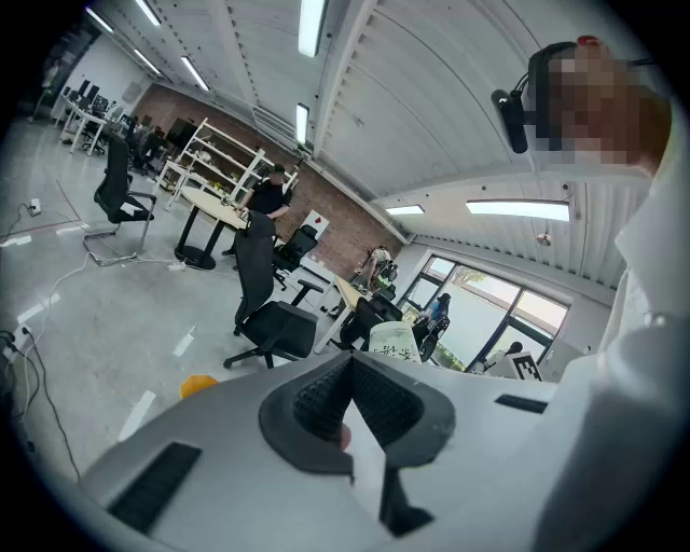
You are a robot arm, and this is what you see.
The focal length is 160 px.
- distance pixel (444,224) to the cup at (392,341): 4.09 m.
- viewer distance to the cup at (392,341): 0.17 m.
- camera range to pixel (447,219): 3.08 m.
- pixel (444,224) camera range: 3.38 m.
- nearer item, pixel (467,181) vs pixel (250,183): Pixel (467,181).
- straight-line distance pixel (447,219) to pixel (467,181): 1.56 m.
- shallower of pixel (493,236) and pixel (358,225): Pixel (493,236).
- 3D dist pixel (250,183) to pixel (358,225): 3.25 m.
